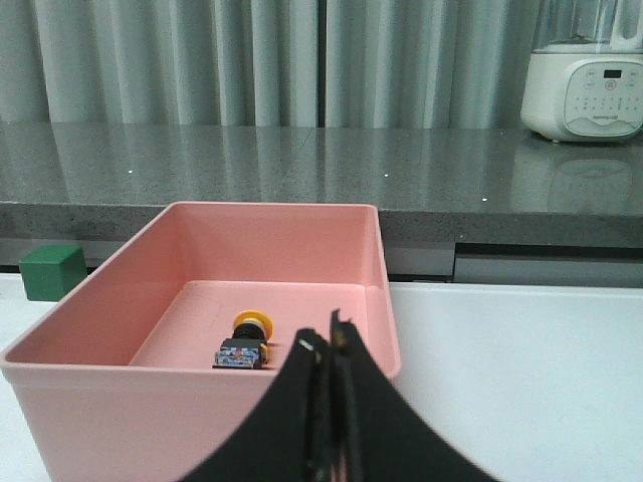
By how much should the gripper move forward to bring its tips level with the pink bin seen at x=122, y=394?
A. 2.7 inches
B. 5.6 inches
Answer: B
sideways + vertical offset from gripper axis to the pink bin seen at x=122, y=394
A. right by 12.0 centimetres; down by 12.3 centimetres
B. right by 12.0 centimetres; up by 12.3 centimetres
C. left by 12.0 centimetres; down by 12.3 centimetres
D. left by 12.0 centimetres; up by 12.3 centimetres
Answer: C
